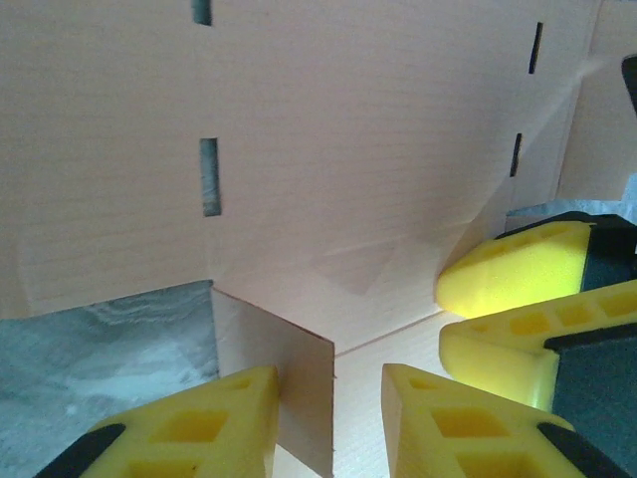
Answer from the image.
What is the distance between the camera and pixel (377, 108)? By my estimate, pixel (377, 108) is 0.129 metres from the camera.
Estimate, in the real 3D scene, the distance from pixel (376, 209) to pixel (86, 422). The 3D distance between pixel (376, 209) and pixel (86, 422) comes to 0.106 metres.
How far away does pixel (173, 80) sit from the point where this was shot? Relative to the camera, pixel (173, 80) sits at a depth of 0.091 metres.
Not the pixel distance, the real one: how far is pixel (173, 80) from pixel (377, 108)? Going straight from pixel (173, 80) to pixel (377, 108) covers 0.066 metres.
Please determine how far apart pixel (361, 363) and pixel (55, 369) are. The Euclidean distance from pixel (361, 363) to pixel (55, 369) measures 0.102 metres.
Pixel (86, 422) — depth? The distance from the camera to pixel (86, 422) comes out to 0.097 metres.
